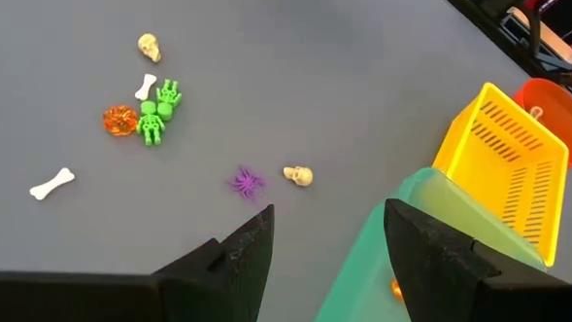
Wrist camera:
Question: quick q: the purple spider at x=246, y=184 farther from cam than pixel x=551, y=96? Yes or no?
Answer: no

Question: Report the depth value at the green skeleton at x=159, y=108.
Answer: about 24.4 cm

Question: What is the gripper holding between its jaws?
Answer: The gripper's jaws are open and there is nothing held between them.

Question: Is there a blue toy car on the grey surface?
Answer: No, there isn't.

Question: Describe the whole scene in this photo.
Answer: Small Halloween-style toys, including green skeletons, skulls, white bones, an orange pumpkin and a purple spider, are scattered on a grey surface. Teal, yellow and red-orange containers sit on the right side. The dark jaws of a gripper reach in from the bottom edge.

